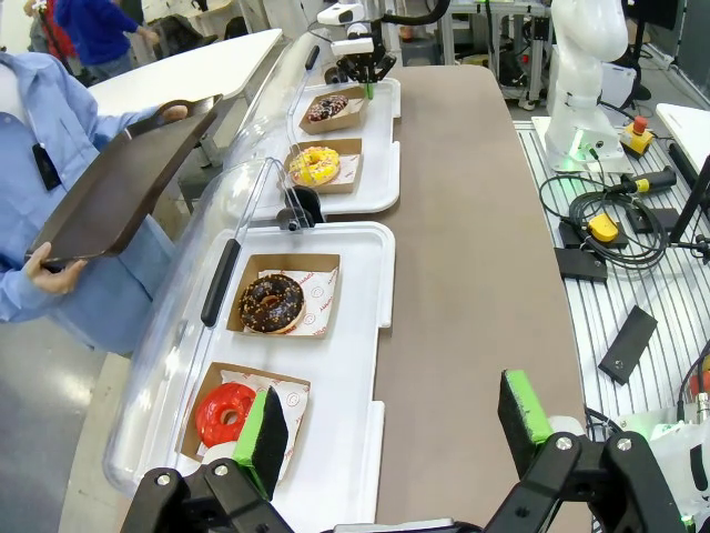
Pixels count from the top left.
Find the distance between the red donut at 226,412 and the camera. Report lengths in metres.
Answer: 0.450m
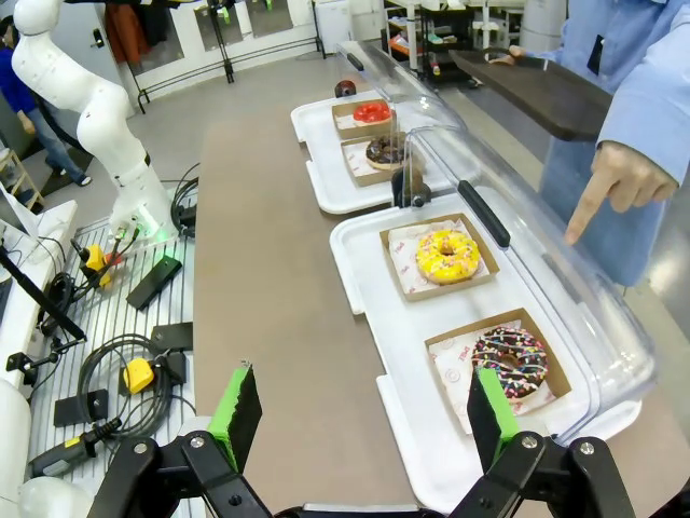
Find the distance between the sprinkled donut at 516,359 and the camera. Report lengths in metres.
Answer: 0.431m
